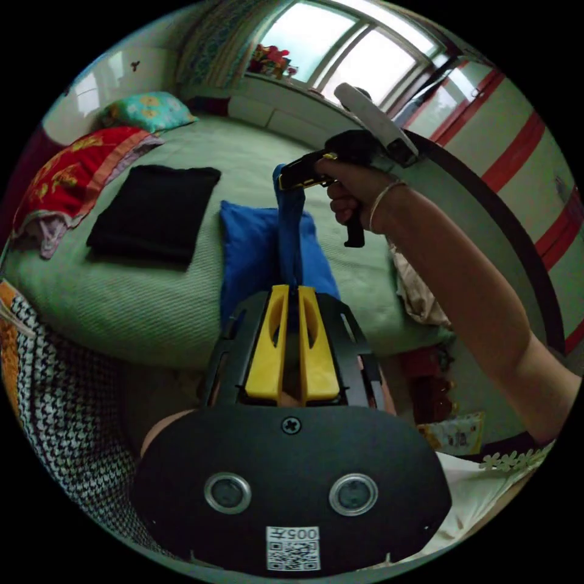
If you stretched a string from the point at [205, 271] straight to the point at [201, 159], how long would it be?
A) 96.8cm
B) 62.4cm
B
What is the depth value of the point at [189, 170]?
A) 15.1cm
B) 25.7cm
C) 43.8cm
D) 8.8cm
C
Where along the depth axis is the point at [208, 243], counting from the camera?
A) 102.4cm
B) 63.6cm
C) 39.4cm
C
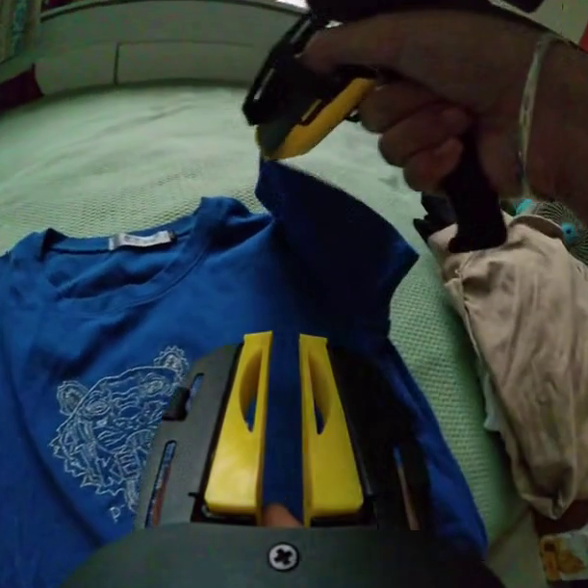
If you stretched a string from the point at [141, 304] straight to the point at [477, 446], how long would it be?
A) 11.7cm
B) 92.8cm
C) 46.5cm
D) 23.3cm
C
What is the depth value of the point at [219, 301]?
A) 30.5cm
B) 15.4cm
A
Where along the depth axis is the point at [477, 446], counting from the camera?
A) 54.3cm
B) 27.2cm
B
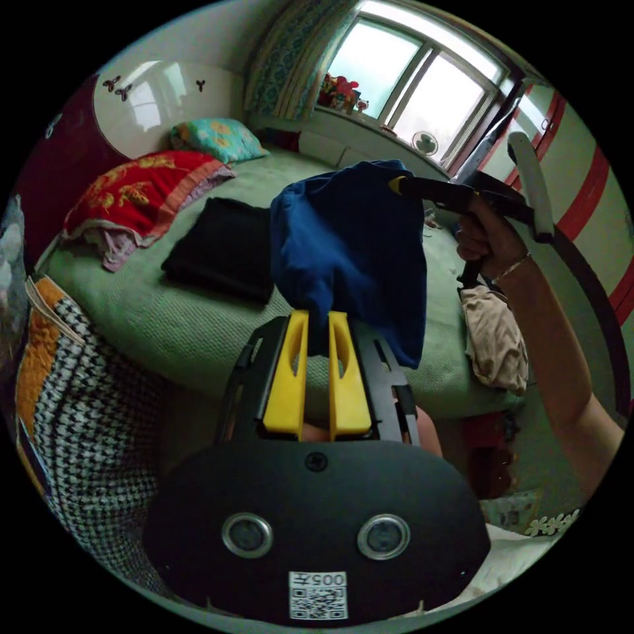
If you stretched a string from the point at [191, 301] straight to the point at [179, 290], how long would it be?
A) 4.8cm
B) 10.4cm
A
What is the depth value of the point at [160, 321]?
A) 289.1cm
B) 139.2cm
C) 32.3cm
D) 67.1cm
C
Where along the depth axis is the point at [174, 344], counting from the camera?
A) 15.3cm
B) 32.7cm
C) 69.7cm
B
